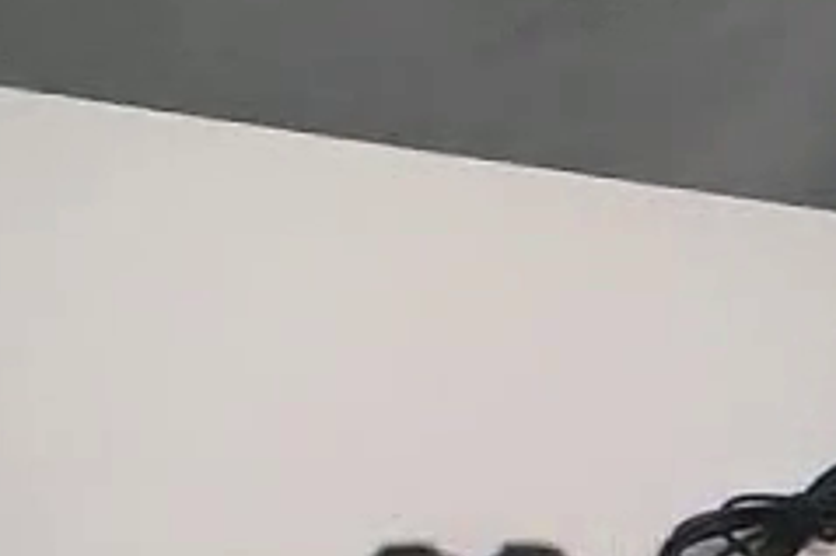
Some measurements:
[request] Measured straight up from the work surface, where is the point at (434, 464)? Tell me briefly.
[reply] It's 0 mm up.
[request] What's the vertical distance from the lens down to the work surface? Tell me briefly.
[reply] The camera is at 381 mm.
